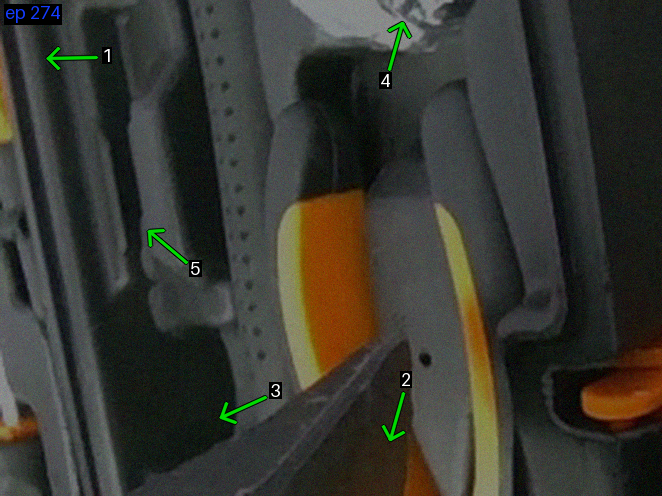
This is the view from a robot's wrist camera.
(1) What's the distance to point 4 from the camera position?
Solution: 14.4 cm
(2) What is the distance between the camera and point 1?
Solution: 22.3 cm
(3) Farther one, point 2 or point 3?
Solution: point 3
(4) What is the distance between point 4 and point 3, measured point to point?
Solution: 11.8 cm
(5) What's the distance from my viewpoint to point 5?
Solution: 21.8 cm
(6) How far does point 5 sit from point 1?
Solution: 3.9 cm
